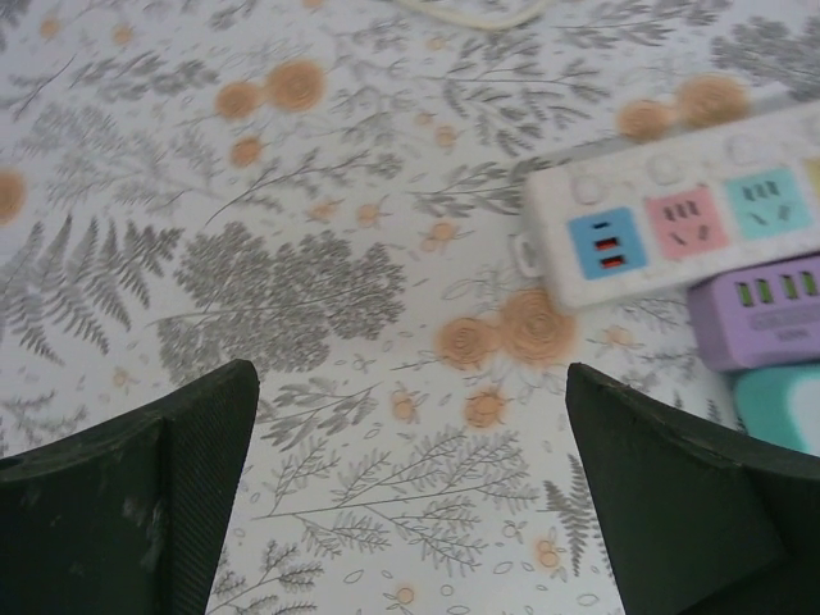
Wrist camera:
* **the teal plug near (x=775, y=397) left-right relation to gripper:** right
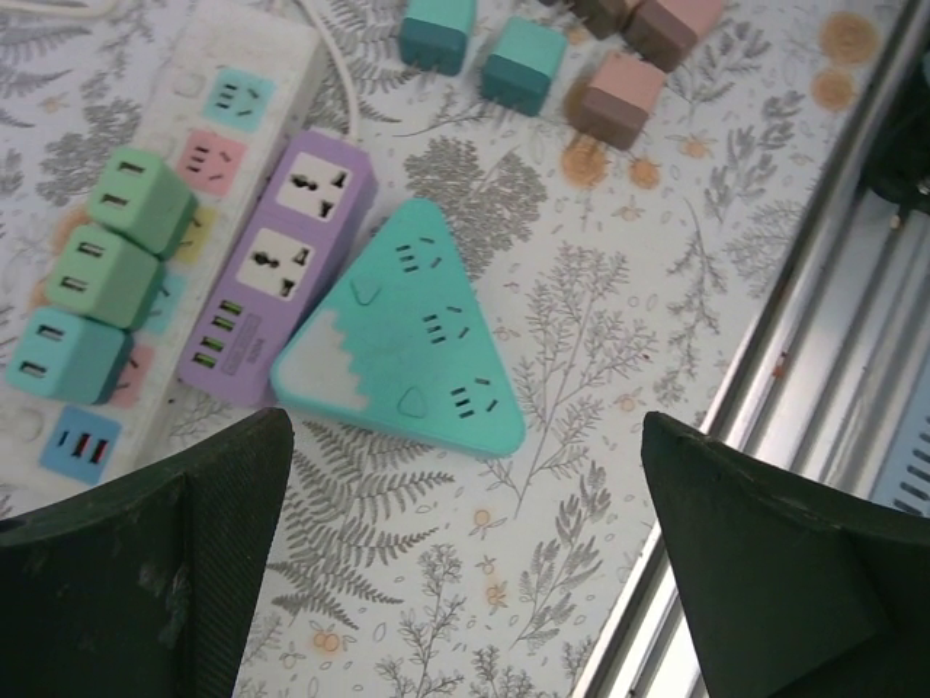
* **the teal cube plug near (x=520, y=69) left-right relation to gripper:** right
